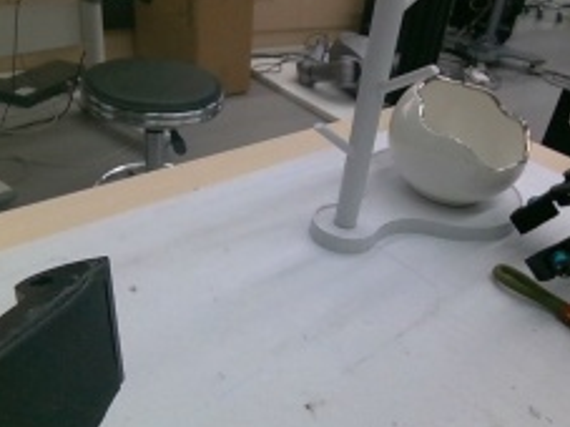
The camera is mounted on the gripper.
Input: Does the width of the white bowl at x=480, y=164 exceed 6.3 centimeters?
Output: Yes
